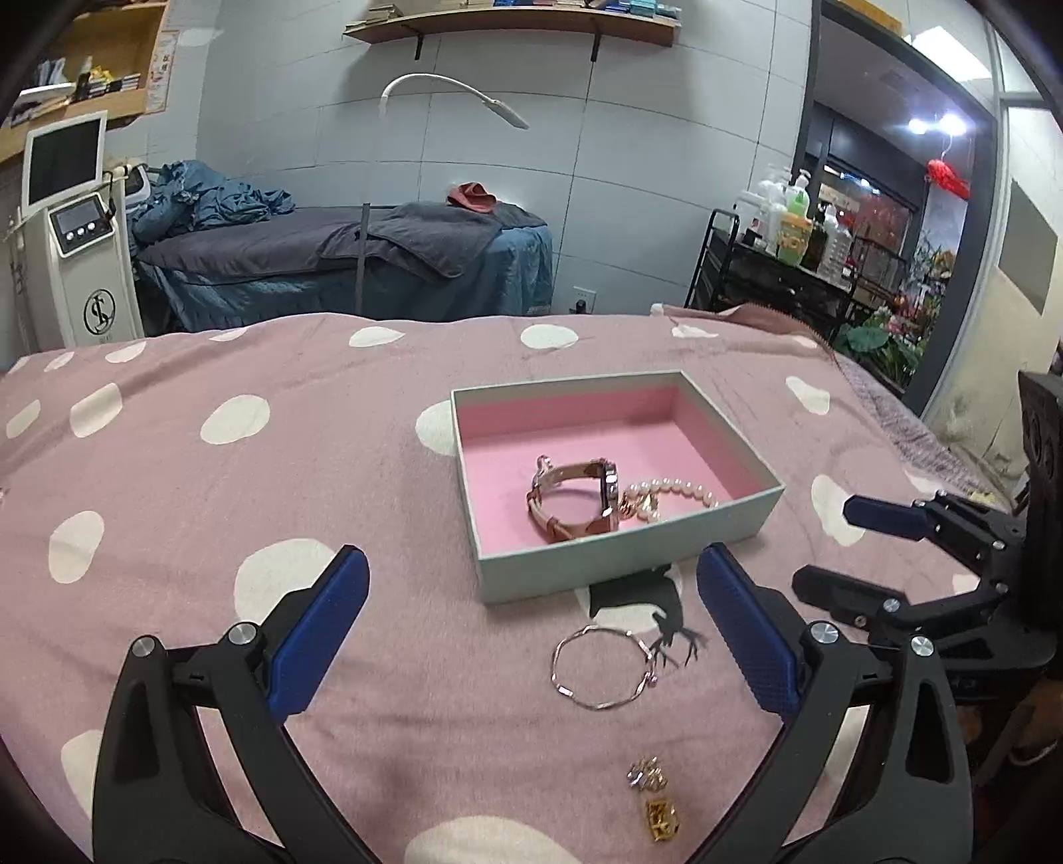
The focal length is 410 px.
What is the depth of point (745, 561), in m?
0.24
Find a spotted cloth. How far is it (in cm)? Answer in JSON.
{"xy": [183, 478], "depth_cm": 22.7}
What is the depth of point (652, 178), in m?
1.15
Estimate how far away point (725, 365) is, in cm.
44.5
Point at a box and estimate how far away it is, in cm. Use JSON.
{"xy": [651, 424], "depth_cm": 35.4}
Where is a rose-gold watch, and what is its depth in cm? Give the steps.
Pixel: (603, 469)
Endpoints: (527, 499), (619, 496)
Size in the image = sqrt((619 - 527)**2 + (499 - 496)**2) = 92 px
Real size ~ 6.0 cm
Distance from the camera = focal length * real size / size in the image = 410 * 6.0 / 92 = 26.7 cm
